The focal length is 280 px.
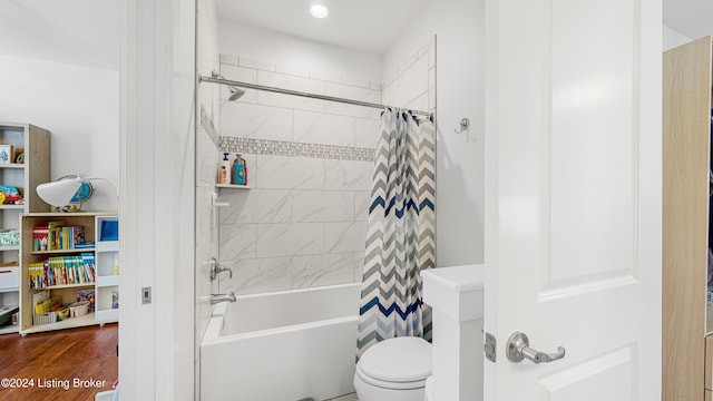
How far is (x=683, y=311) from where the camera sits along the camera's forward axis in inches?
43.3

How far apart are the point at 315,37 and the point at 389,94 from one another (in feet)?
2.63

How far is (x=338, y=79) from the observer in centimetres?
261

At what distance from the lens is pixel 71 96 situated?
3008mm

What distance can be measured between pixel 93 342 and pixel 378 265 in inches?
110

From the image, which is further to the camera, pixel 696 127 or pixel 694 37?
pixel 694 37

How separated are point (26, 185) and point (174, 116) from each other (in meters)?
2.97

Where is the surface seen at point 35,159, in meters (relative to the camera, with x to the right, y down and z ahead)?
(-3.09, -0.39, 2.74)

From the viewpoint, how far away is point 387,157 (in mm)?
1763

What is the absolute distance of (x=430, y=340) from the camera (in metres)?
1.86

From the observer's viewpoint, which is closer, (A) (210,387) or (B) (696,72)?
(B) (696,72)

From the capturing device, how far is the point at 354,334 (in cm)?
178

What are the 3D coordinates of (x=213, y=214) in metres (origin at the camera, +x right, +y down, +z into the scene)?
(-1.01, 0.10, 2.01)

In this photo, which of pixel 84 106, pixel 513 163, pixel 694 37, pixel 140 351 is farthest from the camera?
pixel 84 106

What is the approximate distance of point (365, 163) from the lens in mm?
2697

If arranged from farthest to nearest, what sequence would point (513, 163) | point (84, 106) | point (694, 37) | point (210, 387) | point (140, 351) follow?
point (84, 106) > point (694, 37) > point (210, 387) > point (140, 351) > point (513, 163)

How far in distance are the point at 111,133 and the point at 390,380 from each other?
12.3 feet

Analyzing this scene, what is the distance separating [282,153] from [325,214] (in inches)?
25.6

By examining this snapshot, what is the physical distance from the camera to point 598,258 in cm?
72

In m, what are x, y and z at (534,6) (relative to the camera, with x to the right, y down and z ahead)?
(0.38, -0.42, 0.61)

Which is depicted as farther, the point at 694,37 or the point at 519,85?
the point at 694,37

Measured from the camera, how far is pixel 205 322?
5.44 ft

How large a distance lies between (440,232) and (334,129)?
131 cm
